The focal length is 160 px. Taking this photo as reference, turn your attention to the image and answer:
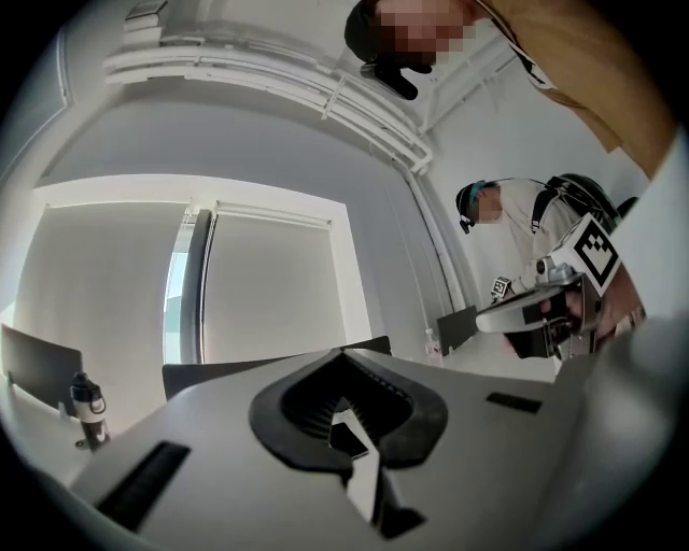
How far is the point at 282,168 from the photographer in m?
0.824

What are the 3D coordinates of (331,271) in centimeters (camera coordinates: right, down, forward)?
(-8.1, -1.8, 97.8)

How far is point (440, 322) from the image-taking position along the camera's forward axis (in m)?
0.908

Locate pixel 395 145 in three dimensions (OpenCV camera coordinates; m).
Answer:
(0.587, -1.484, 1.538)

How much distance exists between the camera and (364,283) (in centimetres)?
81.7

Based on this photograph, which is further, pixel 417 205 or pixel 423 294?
pixel 417 205

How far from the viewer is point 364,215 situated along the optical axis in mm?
1068

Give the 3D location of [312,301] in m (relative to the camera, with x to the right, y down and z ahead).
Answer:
(-0.169, 0.145, 0.848)

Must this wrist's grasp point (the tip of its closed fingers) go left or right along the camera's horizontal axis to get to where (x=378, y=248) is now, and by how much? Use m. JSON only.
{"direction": "right", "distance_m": 0.210}

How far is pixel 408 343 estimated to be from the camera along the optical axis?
87.1 cm

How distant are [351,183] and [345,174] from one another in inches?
3.60

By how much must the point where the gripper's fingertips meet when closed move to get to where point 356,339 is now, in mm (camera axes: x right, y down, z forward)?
(57, 289, 711)

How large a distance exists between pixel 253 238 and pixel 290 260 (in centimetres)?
23.2

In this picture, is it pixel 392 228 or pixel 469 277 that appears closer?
pixel 392 228

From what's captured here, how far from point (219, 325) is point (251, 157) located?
0.897 metres

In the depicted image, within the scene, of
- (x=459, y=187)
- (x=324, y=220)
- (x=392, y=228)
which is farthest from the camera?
(x=459, y=187)

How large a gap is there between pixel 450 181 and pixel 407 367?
2.586 metres

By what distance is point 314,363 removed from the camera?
0.297 feet

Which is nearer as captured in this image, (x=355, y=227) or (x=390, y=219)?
(x=355, y=227)

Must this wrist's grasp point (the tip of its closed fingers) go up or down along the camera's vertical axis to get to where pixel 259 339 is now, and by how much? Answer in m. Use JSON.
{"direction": "down", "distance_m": 0.236}

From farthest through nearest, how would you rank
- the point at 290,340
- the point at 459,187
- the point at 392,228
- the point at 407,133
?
the point at 459,187 → the point at 407,133 → the point at 392,228 → the point at 290,340

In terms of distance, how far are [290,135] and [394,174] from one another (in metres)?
1.291

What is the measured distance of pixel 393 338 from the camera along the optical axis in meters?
0.825

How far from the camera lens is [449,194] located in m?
1.822

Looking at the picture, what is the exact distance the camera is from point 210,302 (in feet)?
1.923

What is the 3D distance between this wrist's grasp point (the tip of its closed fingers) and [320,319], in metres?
0.760

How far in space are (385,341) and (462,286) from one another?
1207mm
